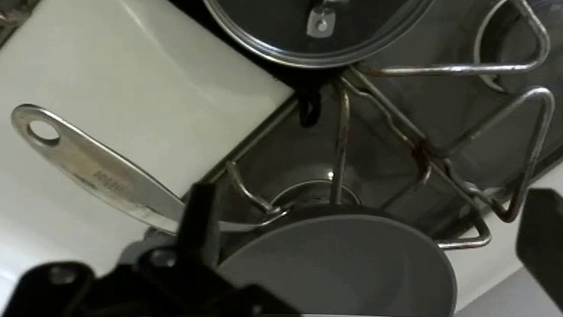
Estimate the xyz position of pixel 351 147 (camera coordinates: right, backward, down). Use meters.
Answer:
(0.055, -0.446, -0.009)

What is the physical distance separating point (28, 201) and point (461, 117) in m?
0.339

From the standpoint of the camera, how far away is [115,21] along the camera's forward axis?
35.7cm

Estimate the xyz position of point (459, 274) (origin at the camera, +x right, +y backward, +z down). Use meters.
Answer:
(0.167, -0.538, 0.109)

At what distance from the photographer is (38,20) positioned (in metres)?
0.349

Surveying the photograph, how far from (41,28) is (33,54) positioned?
19 millimetres

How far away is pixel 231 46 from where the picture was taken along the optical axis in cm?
37.5

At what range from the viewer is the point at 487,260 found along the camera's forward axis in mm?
532

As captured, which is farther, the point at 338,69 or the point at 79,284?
the point at 338,69

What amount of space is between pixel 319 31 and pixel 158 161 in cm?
15.4

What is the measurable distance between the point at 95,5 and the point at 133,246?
199 millimetres

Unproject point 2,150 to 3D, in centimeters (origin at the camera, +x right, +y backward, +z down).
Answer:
(-19.9, -39.4, -0.6)

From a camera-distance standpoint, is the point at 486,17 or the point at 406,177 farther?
the point at 406,177

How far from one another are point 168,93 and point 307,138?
110 mm

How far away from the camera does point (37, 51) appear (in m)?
0.360

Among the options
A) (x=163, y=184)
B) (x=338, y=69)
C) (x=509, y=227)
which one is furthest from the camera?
(x=509, y=227)

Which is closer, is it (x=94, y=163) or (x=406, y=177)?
(x=94, y=163)

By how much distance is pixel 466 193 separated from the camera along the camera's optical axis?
1.591 ft

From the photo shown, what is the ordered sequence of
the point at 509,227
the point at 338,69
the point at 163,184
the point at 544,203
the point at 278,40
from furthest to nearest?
the point at 509,227, the point at 163,184, the point at 338,69, the point at 278,40, the point at 544,203

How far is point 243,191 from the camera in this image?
1.445 feet

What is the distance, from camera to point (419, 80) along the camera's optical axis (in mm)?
420

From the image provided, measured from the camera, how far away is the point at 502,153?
0.467 meters

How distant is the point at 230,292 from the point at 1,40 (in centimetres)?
32.1
